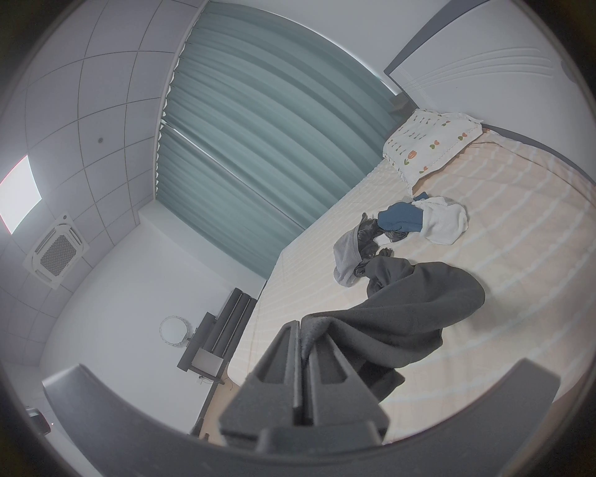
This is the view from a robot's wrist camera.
1. What's the camera's distance to pixel (214, 119)? (Unit: m) Format: JSON
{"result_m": 1.41}
2. What's the depth to pixel (211, 165)? (Unit: m) Format: JSON
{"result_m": 1.81}
3. Quick one: pixel (242, 322) or pixel (359, 170), which is farther out from the camera? Format: JSON
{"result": "pixel (242, 322)"}
4. Who is nearer to the camera, pixel (189, 257) or pixel (440, 224)? Format: JSON
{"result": "pixel (440, 224)"}
5. Give the depth of pixel (262, 231) relative to the camera. (Unit: m) Format: JSON
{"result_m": 2.32}
